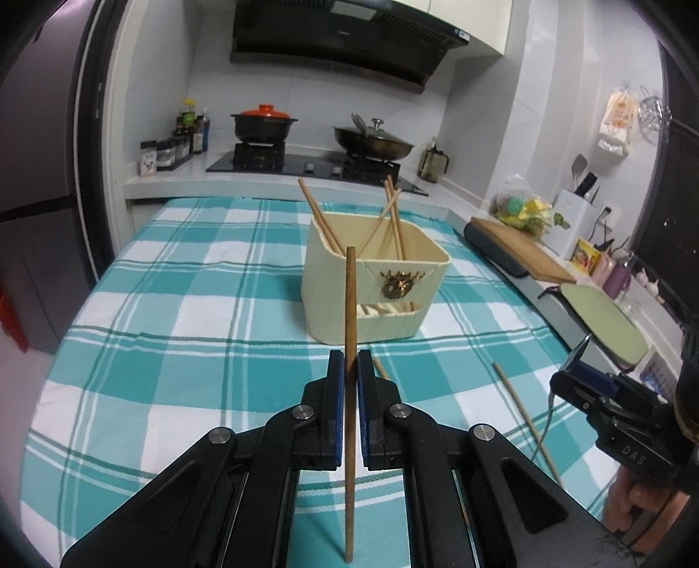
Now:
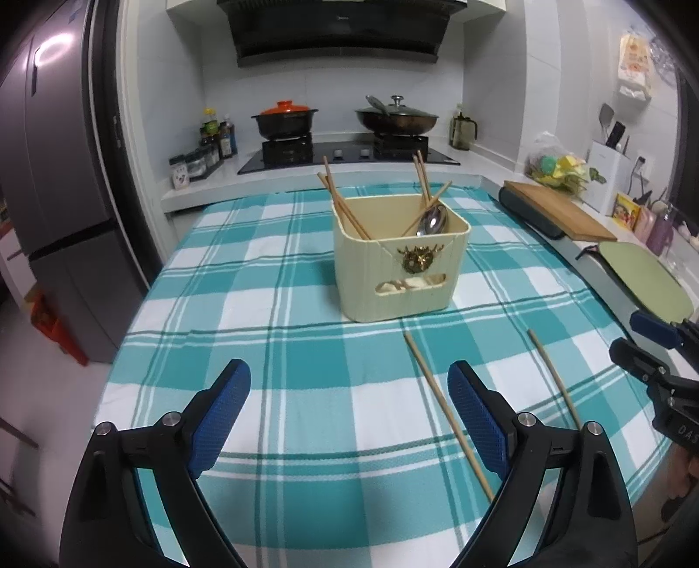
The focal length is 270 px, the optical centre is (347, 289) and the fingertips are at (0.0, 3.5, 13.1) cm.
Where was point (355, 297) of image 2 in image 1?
[325, 317]
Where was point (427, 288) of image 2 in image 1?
[400, 314]
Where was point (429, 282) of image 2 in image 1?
[399, 309]
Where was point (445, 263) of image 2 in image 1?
[422, 291]
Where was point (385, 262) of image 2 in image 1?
[365, 284]
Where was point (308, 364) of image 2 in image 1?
[270, 384]
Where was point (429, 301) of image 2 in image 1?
[399, 328]
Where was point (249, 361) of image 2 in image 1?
[206, 376]
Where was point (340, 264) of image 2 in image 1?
[309, 280]
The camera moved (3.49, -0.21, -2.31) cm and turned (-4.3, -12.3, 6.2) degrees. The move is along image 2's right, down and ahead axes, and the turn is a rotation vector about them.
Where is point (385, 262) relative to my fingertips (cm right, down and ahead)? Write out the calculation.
Match in image 1: (365, 284)
Lens distortion: small
Without the rotation = (365, 284) rotated by (4.3, 12.3, -6.2) degrees = (423, 258)
Parallax in x = 423 - 385 = 38 px
Pixels from centre = 423 - 347 = 76 px
Depth = (focal length * move right - pixels from centre * move ahead) / parallax = (270 * 3.49 - 76 * (-2.31)) / 38 = (942.3 - (-175.56)) / 38 = 1117.86 / 38 = 29.4 cm
Right of the camera = (x - centre x) * depth / focal length = (385 - 347) * 29.4 / 270 = 4.1 cm
Down from the camera = (y - centre y) * depth / focal length = (262 - 289) * 29.4 / 270 = -2.9 cm
Offset = (right, down, depth) - fingertips = (4.1, -2.9, 29.4) - (0.0, 3.5, 13.1) = (4.1, -6.4, 16.3) cm
Is that point where the fingertips would close? no
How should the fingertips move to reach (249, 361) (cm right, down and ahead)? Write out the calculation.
Match in image 1: (206, 376)
Lens distortion: too large to triangulate
Estimated depth ≈ 30.5 cm
Right of the camera ≈ -11.8 cm
Down from the camera ≈ 8.8 cm
Offset = (right, down, depth) - fingertips = (-11.8, 8.8, 30.5) - (0.0, 3.5, 13.1) = (-11.8, 5.3, 17.4) cm
Is that point where the fingertips would close? no
